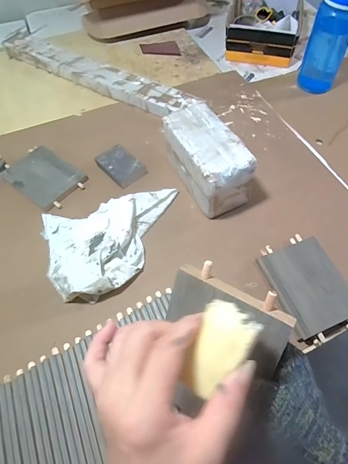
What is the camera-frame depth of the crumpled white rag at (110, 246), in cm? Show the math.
Opposite edges: (42, 215), (163, 214)
Actual span parallel to the image plane: about 22.6 cm
Span in the image = sqrt((163 - 42)^2 + (215 - 214)^2) = 121 px
Focal length: about 310 px
Distance = focal length * actual span / span in the image = 310 * 22.6 / 121 = 57.9 cm
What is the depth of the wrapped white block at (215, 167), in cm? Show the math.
Opposite edges: (180, 110), (242, 205)
Actual span parallel to the image plane: about 23.2 cm
Span in the image = sqrt((242 - 180)^2 + (205 - 110)^2) = 113 px
Distance = focal length * actual span / span in the image = 310 * 23.2 / 113 = 63.6 cm
